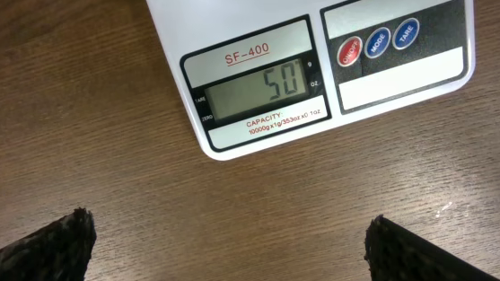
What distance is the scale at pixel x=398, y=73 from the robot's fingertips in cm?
12.1
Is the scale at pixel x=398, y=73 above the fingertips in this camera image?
yes
